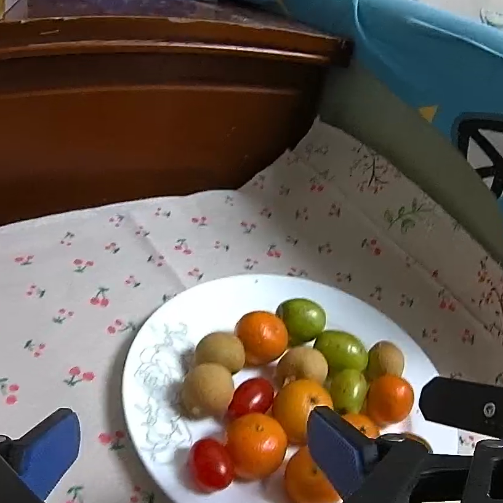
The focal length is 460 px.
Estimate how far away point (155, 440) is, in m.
0.223
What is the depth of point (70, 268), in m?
0.326
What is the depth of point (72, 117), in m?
0.343
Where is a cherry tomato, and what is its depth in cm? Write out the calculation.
Position in the image: (211, 465)
Opposite edges: (190, 469), (231, 460)
Size in the image = sqrt((231 - 190)^2 + (469 - 460)^2) = 42 px
Physical size: about 1.9 cm
Depth = focal length * physical size / size in the image = 460 * 1.9 / 42 = 20.8 cm
